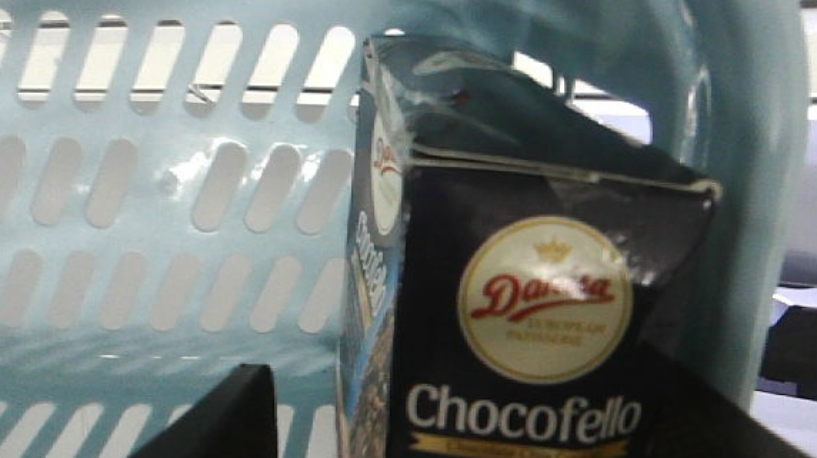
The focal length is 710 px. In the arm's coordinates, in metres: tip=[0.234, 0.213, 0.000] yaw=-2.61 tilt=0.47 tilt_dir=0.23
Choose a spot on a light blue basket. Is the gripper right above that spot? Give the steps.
Light blue basket: pixel (167, 211)
Where the gripper would land: (450, 411)
Offset right in the picture ~ -0.147 m
Offset up in the picture ~ 0.005 m
Picture right, in the arm's axes = (cos(yaw), sin(yaw)) = (cos(-2.61), sin(-2.61)) = (-0.862, -0.507)
Picture up, in the arm's axes = (-sin(yaw), cos(yaw)) = (0.507, -0.862)
Move = offset right * picture right + offset up * picture up = -0.147 * (-0.862, -0.507) + 0.005 * (0.507, -0.862) = (0.129, 0.070) m
Target = tip + move = (0.234, 0.213) + (0.129, 0.070) = (0.363, 0.283) m
Length of the move = sqrt(0.129**2 + 0.070**2) = 0.147 m
Lined up (within 0.02 m)? 0.147 >= 0.02, so no
